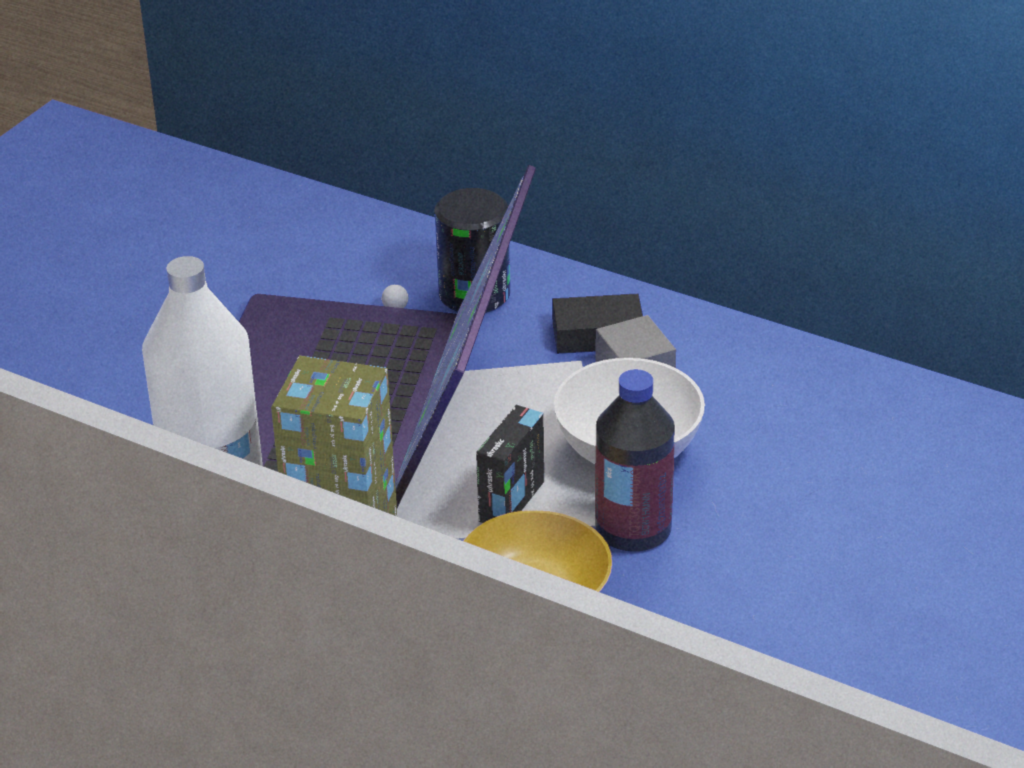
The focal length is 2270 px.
please estimate depth for the box at pixel x=510, y=464
Measure in centimeters. Tell me briefly.
Answer: Estimated at 201 cm.
How far back from the lens is point x=262, y=407, in centimeters? Answer in a sentence.
Answer: It's roughly 218 cm from the lens.
the ball at pixel x=395, y=296 further than 400 cm from cam
Answer yes or no.
Answer: no
distance from camera to point x=372, y=354, in centimeters? Answer in a sentence.
Answer: I'd estimate 224 cm.
